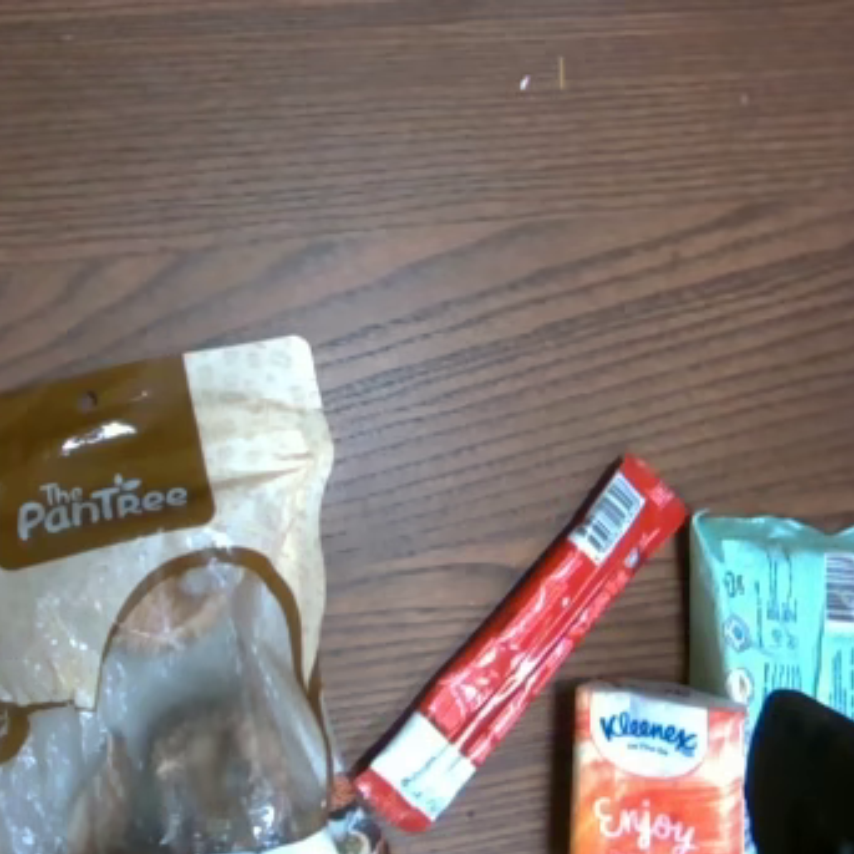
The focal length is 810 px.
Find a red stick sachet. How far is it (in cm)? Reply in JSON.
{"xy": [501, 668], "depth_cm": 28.8}
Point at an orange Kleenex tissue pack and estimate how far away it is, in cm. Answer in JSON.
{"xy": [658, 755], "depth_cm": 26.7}
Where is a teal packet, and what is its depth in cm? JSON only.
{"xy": [785, 608], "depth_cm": 29.4}
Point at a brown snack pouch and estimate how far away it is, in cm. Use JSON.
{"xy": [88, 531], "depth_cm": 25.3}
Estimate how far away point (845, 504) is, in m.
0.325
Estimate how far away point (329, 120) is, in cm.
30.5
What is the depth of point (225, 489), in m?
0.265
